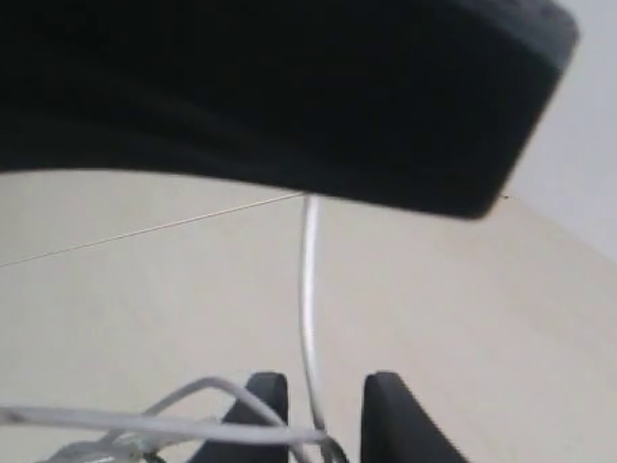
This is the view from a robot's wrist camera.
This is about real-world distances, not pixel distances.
Query: Pixel (420, 417) to pixel (10, 297), how far?
Result: 0.665 m
Query: How much more remote from the camera is pixel (585, 27) than pixel (420, 417)?
Result: 0.604 m
Query: Is the distance from the camera to pixel (158, 16) greater than the distance to pixel (10, 297)?
Result: no
Query: Next: pixel (330, 266) or pixel (280, 0), which is closer to the camera?
Result: pixel (280, 0)
